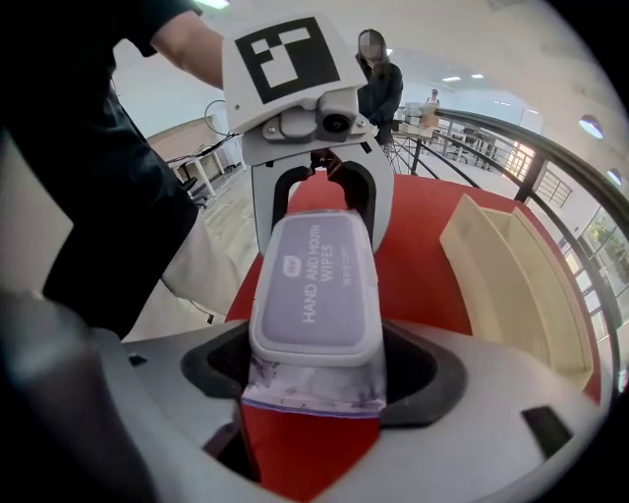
Q1. Tell me if the spot at x=405, y=276 is farther away than the spot at x=358, y=279. Answer yes or no.
A1. Yes.

Q2. Tell me whether the spot at x=425, y=234 is closer to the camera than the spot at x=224, y=229. Answer yes or no.
A2. Yes.

Q3. Which sits closer to the camera, the spot at x=378, y=148 or the spot at x=251, y=217, in this frame?
A3. Of the spot at x=251, y=217 and the spot at x=378, y=148, the one nearer the lens is the spot at x=378, y=148.

Q4. How far back from the lens is the spot at x=247, y=188 (inches)?
A4. Measured from the camera, the spot at x=247, y=188 is 95.1 inches away.

Q5. how far away is the spot at x=425, y=234 from the spot at x=405, y=276
Report lengths in inches.
A5. Straight-line distance, the spot at x=405, y=276 to the spot at x=425, y=234: 3.7 inches.

Q6. Checking: how far is the spot at x=224, y=229 from the spot at x=251, y=217 (inches)?
A6. The spot at x=224, y=229 and the spot at x=251, y=217 sit about 14.7 inches from each other.

